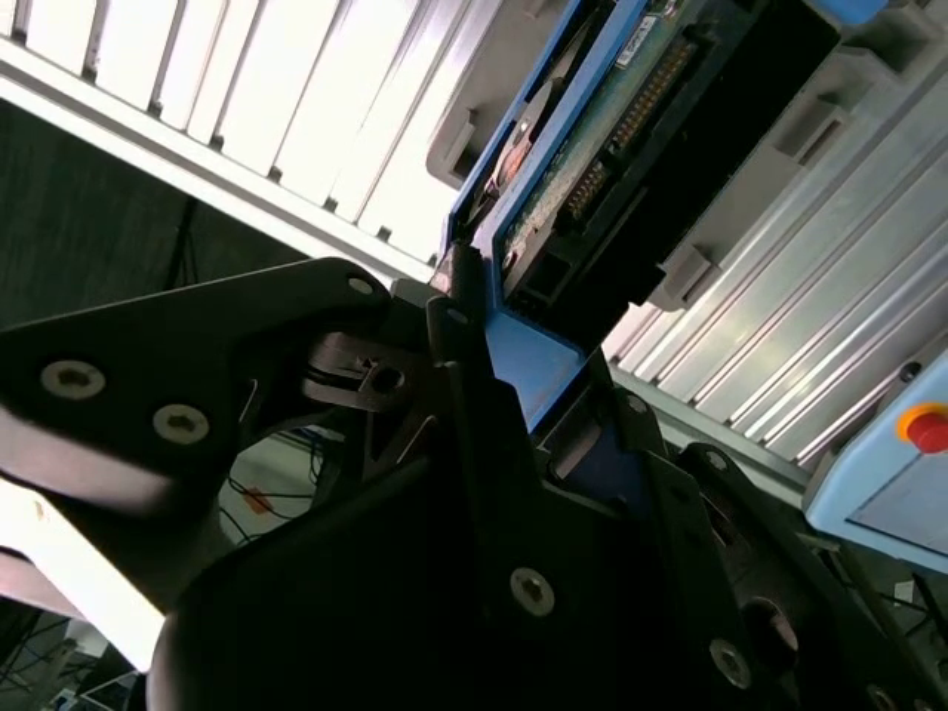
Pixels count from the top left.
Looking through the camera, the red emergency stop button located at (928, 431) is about 16.3 inches away.
